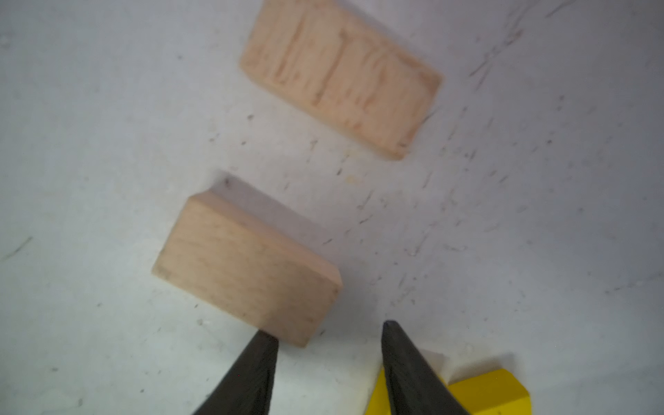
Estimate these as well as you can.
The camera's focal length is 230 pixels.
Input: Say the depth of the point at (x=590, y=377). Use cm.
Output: approximately 12.5 cm
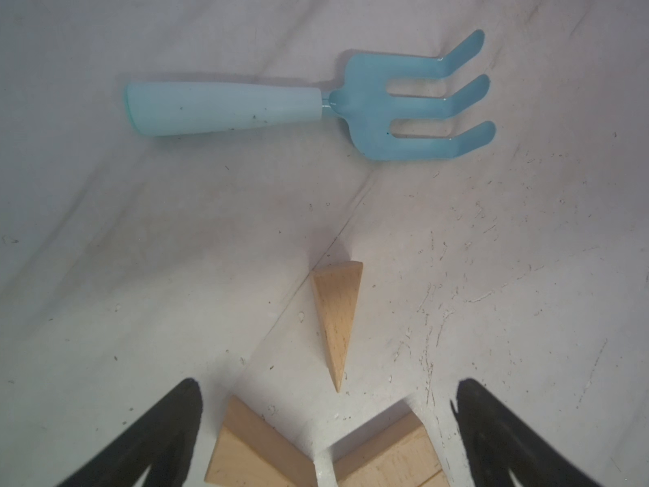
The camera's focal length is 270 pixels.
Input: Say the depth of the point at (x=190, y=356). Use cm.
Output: approximately 16.3 cm
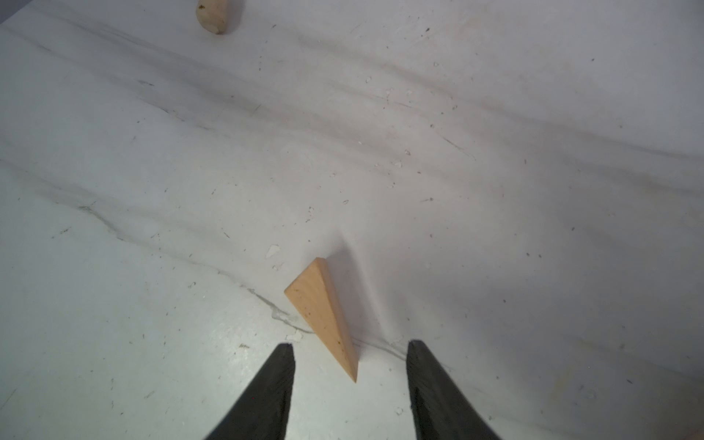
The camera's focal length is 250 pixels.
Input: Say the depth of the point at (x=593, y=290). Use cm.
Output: approximately 15.7 cm
